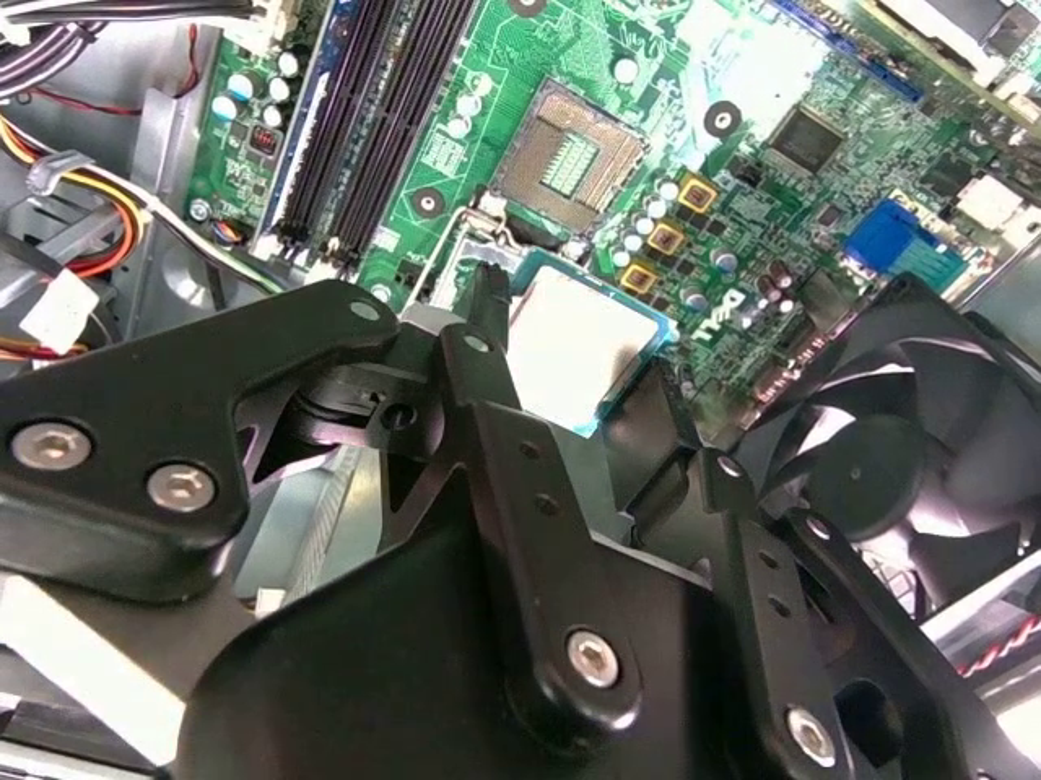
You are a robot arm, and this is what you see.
1. With scissors working down from the picture's top, which of the cpu or the black fan do they reach first?
the cpu
2. Is a rightward move in the image the correct choice for getting from the black fan to the cpu?
no
3. If the open socket were picked up and set down right beside the cpu, would it have moved mostly away from the camera or toward the camera?
toward the camera
4. For an observer way out past the open socket and the cpu, facing the camera, which would be the foreground object, the open socket or the cpu?
the open socket
5. Which way would you flick the black fan, right or left from the camera's view, to widen its gap to the open socket?
right
